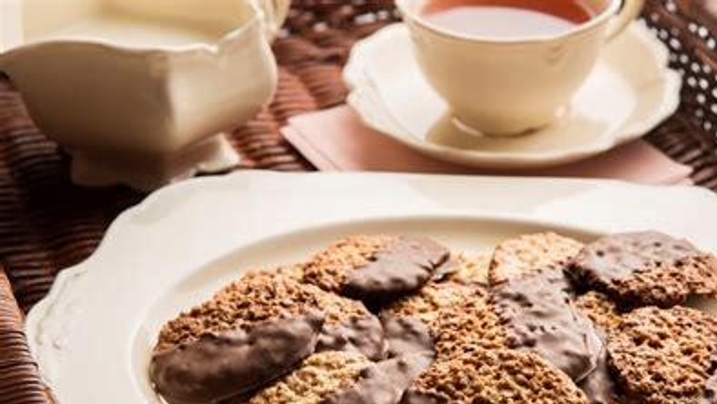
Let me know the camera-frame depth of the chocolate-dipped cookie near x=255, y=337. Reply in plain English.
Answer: The chocolate-dipped cookie near x=255, y=337 sits about 62.2 cm away.
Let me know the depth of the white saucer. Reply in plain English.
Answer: The white saucer sits about 80.1 cm away.
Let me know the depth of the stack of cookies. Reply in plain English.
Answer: The stack of cookies sits about 60.9 cm away.
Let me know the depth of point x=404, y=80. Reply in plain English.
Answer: Point x=404, y=80 sits about 84.1 cm away.
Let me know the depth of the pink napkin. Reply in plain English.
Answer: The pink napkin sits about 79.8 cm away.
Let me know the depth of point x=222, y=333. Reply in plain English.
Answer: Point x=222, y=333 sits about 62.6 cm away.
